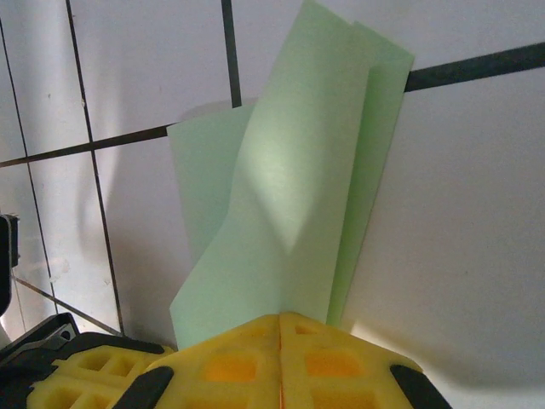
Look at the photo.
For the point at (155, 120) versus the paper plane seen at (289, 187), the deeper object is the point at (155, 120).
Between the paper plane seen at (289, 187) and the point at (195, 56), the distance is 0.054 metres.
The distance separating the point at (155, 120) and the point at (479, 227) is roughly 0.110 metres.
Of the two, the point at (317, 247) and the point at (394, 366), the farther is the point at (317, 247).
Measured from the camera, the point at (278, 234) is 0.095 metres away.
Along the camera's viewing axis, the point at (479, 227) is 0.065 metres out.
